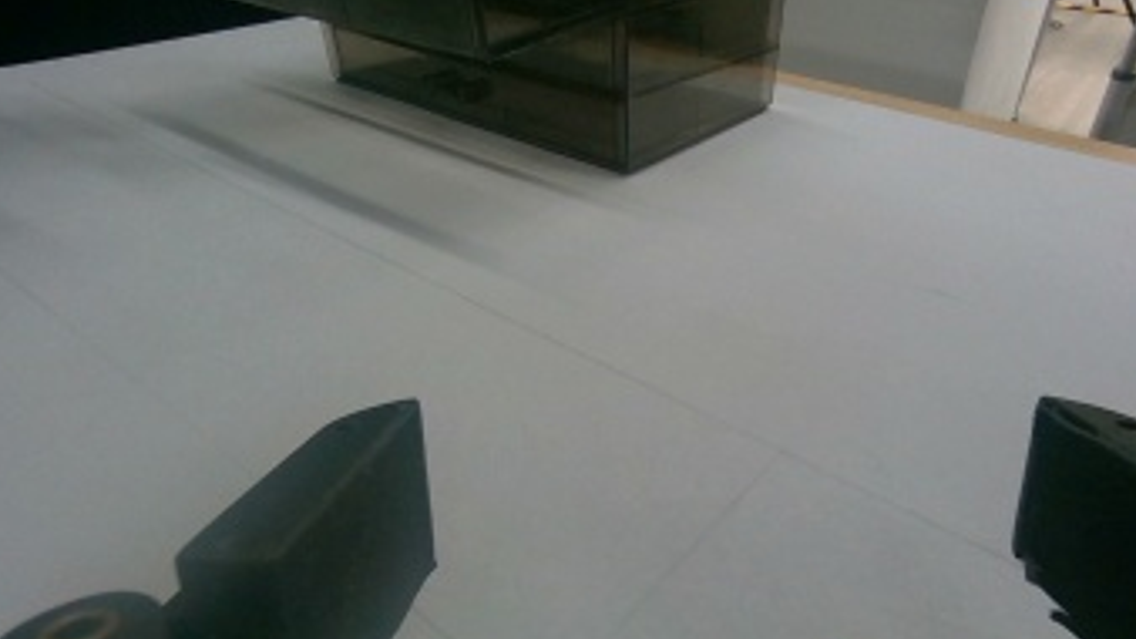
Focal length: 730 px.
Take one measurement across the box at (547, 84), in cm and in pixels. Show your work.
Physical span ≈ 25.5 cm
Opposite edges: (341, 84), (771, 84)
Span in pixels = 771 − 341 = 430 px
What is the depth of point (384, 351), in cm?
23.0
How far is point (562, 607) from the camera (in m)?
0.16
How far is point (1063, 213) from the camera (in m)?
0.32
